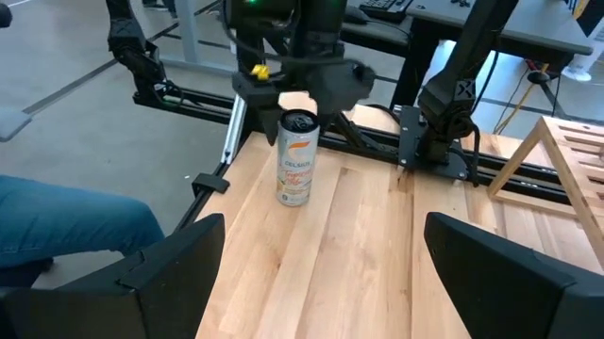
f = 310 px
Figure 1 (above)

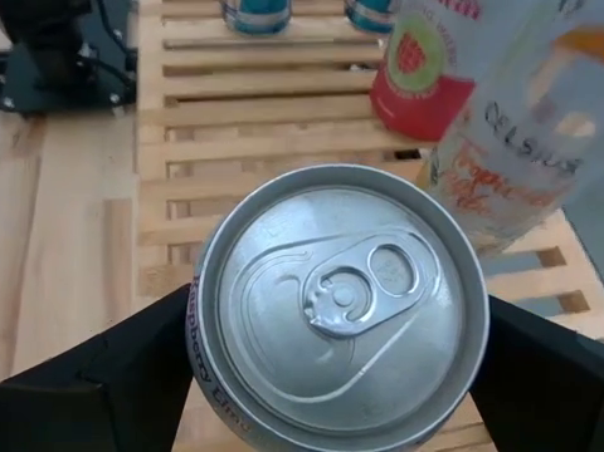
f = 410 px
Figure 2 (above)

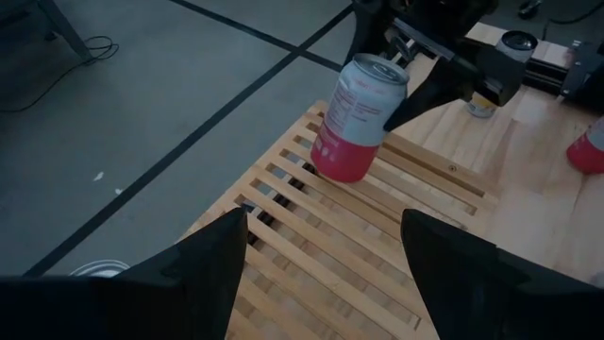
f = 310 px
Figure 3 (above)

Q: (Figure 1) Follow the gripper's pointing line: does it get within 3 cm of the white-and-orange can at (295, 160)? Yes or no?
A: no
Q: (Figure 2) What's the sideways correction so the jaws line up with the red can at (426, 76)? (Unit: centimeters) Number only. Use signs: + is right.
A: +6.3
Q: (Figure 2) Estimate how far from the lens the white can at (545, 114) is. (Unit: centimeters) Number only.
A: 12.4
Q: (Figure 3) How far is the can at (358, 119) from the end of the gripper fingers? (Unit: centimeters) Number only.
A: 18.5
